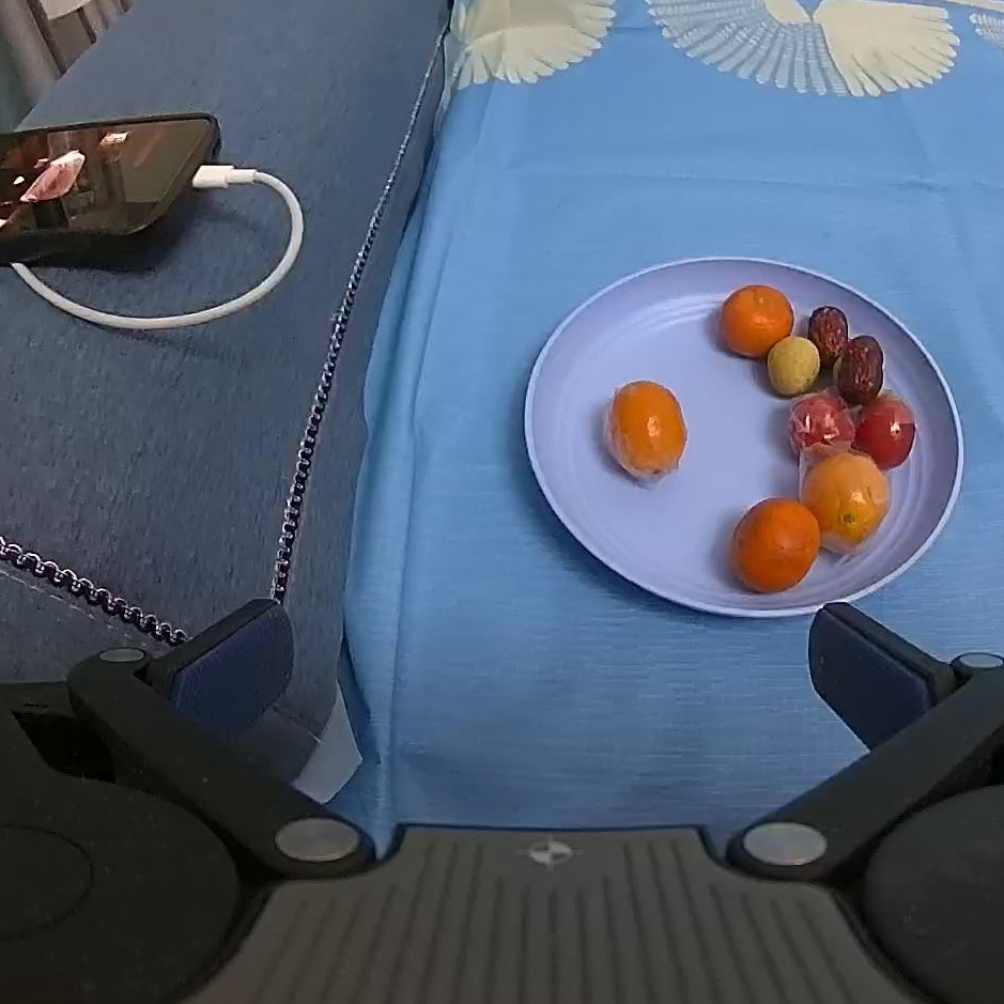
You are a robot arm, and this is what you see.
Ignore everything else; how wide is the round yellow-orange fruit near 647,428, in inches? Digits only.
1.4
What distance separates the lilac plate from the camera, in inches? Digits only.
13.3
